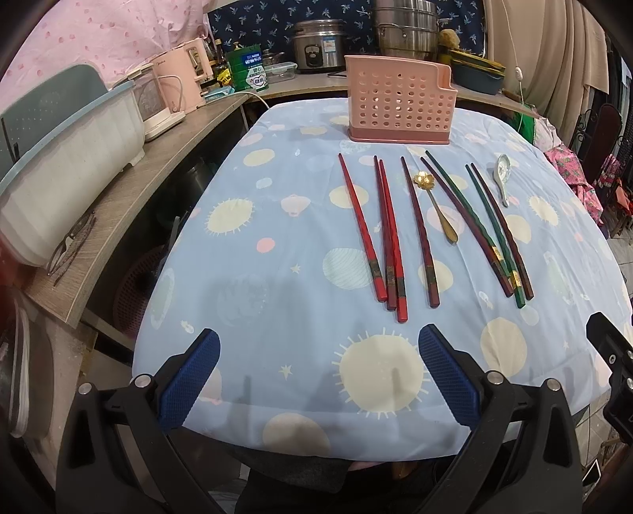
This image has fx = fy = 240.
pixel (463, 368) z-depth	7.0 cm
direct distance pixel (515, 322)–pixel (237, 181)	37.9 cm
distance camera to pixel (349, 429)	13.4 cm
direct distance pixel (349, 429)–pixel (151, 369)	18.3 cm
pixel (151, 369) depth	17.3 cm
range to pixel (237, 181)	33.0 cm
pixel (460, 268) vs pixel (259, 411) closest	pixel (259, 411)
